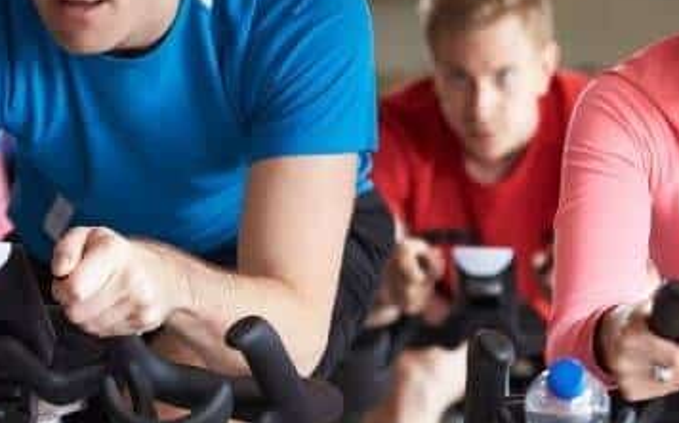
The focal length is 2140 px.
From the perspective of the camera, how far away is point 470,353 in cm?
207

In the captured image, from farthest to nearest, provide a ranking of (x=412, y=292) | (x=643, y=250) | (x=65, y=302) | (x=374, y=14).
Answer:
1. (x=374, y=14)
2. (x=412, y=292)
3. (x=643, y=250)
4. (x=65, y=302)

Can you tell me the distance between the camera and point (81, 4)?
89.6 inches

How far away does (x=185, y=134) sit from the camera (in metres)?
2.49

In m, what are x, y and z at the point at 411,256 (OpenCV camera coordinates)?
(0.10, 0.07, 3.14)

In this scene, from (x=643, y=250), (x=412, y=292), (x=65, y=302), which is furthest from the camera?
(x=412, y=292)

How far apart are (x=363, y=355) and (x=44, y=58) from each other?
0.70 m

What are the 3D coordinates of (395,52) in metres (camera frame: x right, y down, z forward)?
(0.13, -0.37, 4.96)

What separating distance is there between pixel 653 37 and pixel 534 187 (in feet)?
4.24

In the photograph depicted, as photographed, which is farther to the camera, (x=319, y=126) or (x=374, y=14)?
(x=374, y=14)

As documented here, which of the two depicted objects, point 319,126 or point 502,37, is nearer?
point 319,126

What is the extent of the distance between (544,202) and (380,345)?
25.6 inches

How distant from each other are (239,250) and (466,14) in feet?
4.42

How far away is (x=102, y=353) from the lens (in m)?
1.93

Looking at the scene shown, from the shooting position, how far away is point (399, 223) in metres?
3.46

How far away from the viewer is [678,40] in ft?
7.90

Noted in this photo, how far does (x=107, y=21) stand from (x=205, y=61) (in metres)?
0.18

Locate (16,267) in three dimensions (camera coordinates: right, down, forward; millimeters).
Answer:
(-280, 49, 1844)

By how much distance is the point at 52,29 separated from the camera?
234 centimetres

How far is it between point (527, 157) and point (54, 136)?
124 centimetres

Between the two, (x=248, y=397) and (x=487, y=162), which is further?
(x=487, y=162)

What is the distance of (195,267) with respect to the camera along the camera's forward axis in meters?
2.14

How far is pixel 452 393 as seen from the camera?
3.71 m
